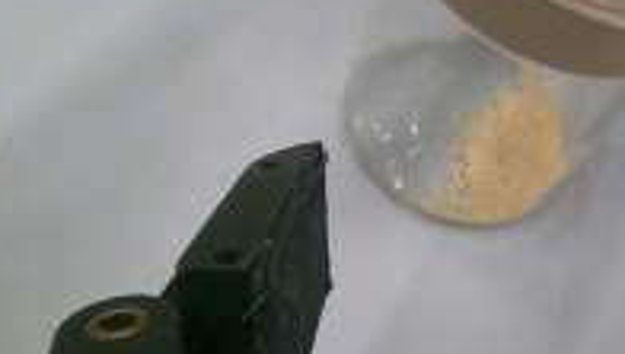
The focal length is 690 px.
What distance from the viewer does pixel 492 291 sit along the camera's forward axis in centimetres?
20.4

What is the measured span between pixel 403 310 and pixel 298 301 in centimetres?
11.1

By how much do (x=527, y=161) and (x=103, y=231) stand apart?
4.60 inches

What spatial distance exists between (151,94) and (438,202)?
0.093 metres

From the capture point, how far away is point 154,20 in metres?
0.237

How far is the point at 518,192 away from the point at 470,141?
26 mm

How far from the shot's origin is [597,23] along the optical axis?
147mm

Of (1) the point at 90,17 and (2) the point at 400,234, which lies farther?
(1) the point at 90,17

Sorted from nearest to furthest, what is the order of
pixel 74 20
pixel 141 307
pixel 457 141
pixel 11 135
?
pixel 141 307 < pixel 457 141 < pixel 11 135 < pixel 74 20

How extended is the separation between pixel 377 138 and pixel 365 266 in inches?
1.51

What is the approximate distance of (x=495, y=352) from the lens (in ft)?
0.637

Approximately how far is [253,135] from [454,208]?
66mm

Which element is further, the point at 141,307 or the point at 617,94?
the point at 617,94

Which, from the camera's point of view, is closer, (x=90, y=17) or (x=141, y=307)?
(x=141, y=307)

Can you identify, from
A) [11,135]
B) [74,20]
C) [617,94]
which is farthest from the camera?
[74,20]

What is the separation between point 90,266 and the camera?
19.2 centimetres

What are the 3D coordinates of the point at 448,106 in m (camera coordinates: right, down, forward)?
(0.036, -0.019, 0.182)

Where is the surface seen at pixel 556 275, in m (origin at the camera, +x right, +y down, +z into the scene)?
(0.078, 0.032, 0.211)

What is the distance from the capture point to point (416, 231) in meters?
0.211

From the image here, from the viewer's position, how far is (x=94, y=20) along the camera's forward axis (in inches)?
9.19

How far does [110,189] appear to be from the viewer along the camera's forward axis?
204mm

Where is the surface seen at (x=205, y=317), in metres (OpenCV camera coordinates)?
(-0.011, 0.015, 0.077)

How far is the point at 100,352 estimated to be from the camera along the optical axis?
0.228ft
